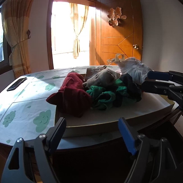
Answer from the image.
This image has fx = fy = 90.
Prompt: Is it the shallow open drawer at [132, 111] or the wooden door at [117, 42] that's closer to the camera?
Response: The shallow open drawer

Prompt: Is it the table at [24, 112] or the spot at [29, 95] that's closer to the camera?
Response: The table at [24, 112]

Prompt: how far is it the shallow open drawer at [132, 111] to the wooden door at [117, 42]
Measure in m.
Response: About 1.117 m

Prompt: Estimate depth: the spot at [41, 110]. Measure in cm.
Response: About 18.9 cm

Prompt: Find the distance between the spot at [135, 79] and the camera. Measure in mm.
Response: About 218 mm

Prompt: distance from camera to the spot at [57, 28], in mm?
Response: About 1928 mm

